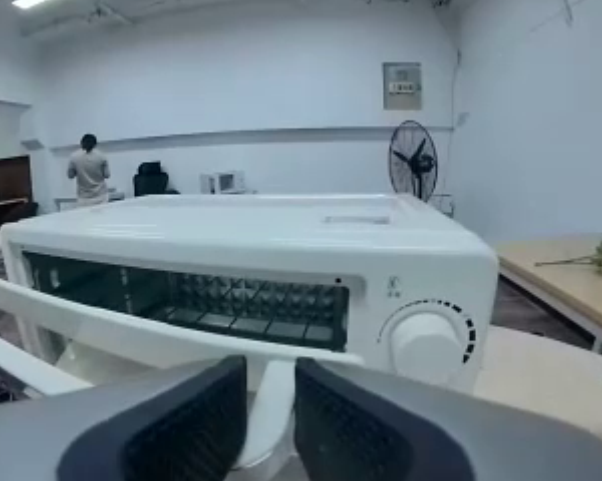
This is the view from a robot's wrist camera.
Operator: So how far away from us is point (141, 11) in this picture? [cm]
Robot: It's 285.7 cm away.
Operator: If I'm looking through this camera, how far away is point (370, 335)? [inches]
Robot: Looks like 6.9 in.
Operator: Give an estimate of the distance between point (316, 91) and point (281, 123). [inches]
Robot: My estimate is 22.2 in.
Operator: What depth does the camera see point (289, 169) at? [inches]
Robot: 143.3 in, roughly.
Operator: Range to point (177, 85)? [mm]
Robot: 3279 mm or so.
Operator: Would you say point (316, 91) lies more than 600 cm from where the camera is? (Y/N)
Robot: N.
